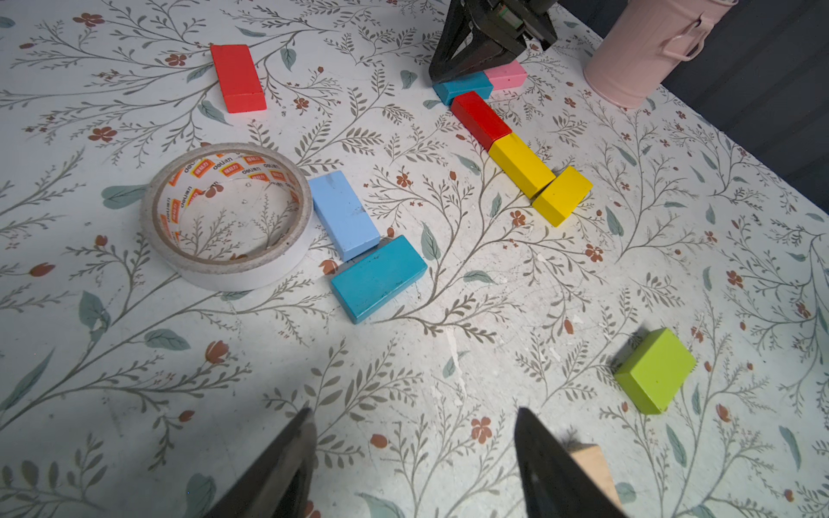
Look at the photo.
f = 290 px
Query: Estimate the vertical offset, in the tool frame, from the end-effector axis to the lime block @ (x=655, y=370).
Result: 2.8 in down.
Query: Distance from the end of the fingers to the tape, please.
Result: 7.2 in.
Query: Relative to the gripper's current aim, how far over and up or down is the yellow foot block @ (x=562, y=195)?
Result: 5.3 in to the right / 0.6 in up.
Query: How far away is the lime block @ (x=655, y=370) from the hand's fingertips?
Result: 8.1 in.
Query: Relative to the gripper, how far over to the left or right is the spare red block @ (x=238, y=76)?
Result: 5.6 in to the left.
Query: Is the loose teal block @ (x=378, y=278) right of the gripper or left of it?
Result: Left.
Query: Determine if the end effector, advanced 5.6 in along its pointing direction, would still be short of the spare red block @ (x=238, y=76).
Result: Yes.
